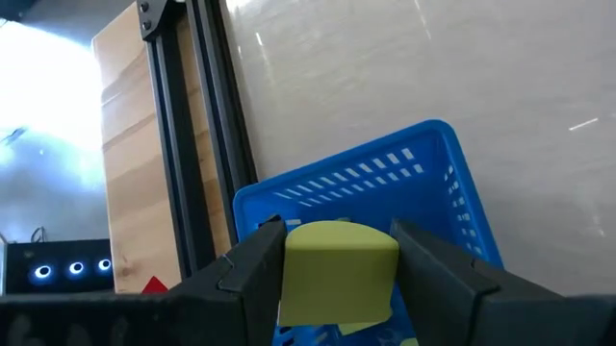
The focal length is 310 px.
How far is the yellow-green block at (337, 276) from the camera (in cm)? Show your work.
Real size ≈ 3.3 cm
Edge pixels: (283, 270), (393, 283)
Size in pixels = √((393 - 283)² + (283 - 270)²) = 111 px
Depth = focal length · real size / size in pixels = 310 · 3.3 / 111 = 9.2 cm
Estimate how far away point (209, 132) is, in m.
0.231
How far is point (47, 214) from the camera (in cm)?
166.7
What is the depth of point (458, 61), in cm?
17.7
